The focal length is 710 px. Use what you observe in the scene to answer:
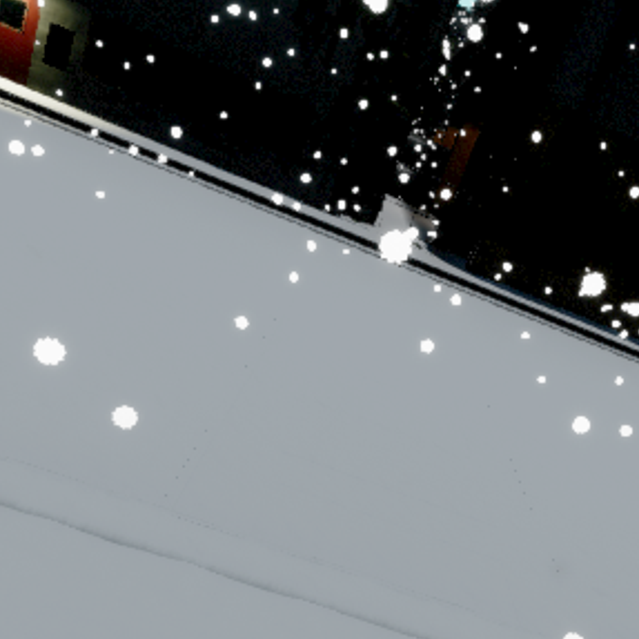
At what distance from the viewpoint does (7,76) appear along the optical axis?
833 inches

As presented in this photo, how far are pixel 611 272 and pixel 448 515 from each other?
17484 mm

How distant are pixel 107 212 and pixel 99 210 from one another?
14 centimetres

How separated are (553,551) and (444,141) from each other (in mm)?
45978

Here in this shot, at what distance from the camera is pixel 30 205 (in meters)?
10.4

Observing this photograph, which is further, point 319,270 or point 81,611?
point 319,270

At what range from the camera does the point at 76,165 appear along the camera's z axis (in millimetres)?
14565

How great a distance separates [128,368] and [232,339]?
1877 mm

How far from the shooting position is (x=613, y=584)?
5447 millimetres

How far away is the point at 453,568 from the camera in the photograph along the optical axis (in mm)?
4826

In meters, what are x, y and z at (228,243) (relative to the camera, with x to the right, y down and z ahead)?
(-1.51, -1.20, 12.95)

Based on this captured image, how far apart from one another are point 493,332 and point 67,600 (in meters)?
12.4

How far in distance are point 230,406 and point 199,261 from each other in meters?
5.00

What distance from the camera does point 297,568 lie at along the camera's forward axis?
3.68m

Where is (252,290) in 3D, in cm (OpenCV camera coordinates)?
(-90, -34, 1047)

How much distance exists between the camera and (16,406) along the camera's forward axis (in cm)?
501

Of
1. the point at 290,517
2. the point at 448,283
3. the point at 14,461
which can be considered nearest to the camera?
the point at 14,461

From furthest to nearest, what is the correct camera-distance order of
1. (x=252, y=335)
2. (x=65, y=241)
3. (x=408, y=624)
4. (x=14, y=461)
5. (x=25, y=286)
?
(x=65, y=241) > (x=252, y=335) > (x=25, y=286) > (x=14, y=461) > (x=408, y=624)

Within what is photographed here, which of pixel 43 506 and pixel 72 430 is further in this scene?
pixel 72 430

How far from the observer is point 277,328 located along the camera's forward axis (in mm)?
9083

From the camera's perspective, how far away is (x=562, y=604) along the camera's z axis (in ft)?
15.8

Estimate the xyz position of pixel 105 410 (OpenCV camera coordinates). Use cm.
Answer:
(-155, 71, 541)

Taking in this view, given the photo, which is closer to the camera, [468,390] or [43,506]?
[43,506]
